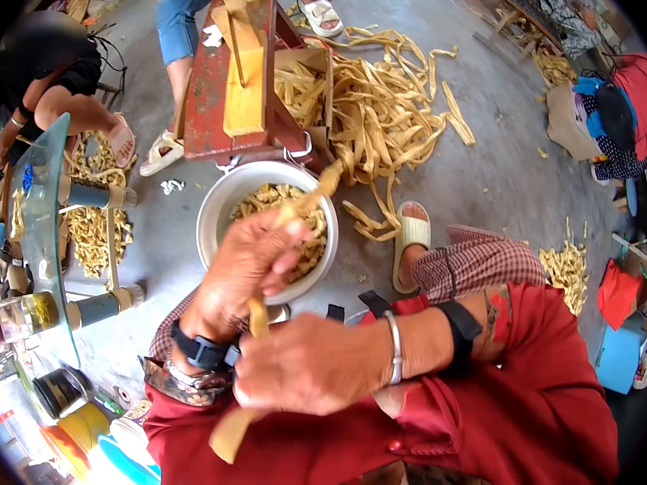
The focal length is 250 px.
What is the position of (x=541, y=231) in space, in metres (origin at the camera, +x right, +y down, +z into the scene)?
(0.839, -0.039, 0.685)

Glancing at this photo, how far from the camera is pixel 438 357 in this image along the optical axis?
173 mm

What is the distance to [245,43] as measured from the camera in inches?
8.49

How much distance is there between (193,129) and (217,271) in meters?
0.194

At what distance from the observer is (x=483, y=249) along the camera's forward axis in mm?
326

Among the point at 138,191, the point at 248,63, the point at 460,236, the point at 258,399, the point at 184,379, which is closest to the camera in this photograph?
the point at 258,399

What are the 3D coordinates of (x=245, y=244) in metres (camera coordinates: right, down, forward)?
(-0.070, 0.002, 0.215)

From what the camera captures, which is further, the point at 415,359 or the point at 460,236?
the point at 460,236

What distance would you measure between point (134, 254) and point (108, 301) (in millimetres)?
223

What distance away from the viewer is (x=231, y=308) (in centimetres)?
20.9

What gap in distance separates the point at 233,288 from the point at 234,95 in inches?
8.45

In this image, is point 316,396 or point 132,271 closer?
point 316,396

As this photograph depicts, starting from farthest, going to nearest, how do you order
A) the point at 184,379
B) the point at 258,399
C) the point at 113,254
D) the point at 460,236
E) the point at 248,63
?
1. the point at 113,254
2. the point at 460,236
3. the point at 248,63
4. the point at 184,379
5. the point at 258,399

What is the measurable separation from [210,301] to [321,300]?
510 millimetres

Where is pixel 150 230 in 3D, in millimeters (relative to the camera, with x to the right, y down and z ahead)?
(-578, -39, 686)

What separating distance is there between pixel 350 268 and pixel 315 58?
54.8cm

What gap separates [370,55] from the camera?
65.3 centimetres

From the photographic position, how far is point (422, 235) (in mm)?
622

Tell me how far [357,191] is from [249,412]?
62.1 cm

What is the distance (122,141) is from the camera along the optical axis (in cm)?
63.3

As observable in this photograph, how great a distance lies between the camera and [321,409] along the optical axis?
148 mm

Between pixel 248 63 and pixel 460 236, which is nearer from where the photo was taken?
pixel 248 63

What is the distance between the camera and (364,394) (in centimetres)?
15.8
